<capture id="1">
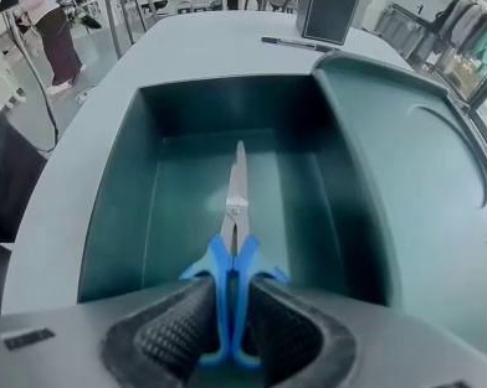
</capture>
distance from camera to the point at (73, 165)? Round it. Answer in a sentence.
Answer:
I'd say 16 cm.
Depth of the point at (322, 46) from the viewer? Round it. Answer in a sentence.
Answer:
Its depth is about 26 cm.
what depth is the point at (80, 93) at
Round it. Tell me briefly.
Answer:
119 cm or so.
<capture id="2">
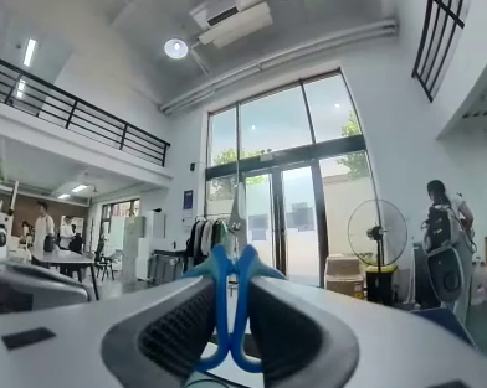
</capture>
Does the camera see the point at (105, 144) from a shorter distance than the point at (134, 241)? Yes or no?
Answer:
Yes
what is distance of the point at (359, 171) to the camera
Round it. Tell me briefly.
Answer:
About 319 cm.
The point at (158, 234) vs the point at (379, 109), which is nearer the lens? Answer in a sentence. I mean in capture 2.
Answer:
The point at (379, 109) is closer to the camera.
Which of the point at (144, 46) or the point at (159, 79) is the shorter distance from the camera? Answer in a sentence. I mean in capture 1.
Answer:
Pretty sure it's the point at (159, 79).
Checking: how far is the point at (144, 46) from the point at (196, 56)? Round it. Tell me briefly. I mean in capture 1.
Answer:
roughly 14 cm
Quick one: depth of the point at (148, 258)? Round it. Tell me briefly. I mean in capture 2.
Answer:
Looks like 412 cm.
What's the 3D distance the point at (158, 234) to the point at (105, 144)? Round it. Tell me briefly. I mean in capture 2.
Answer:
256 cm or so.
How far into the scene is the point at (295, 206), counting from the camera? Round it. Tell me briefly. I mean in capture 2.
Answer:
367 cm, roughly.
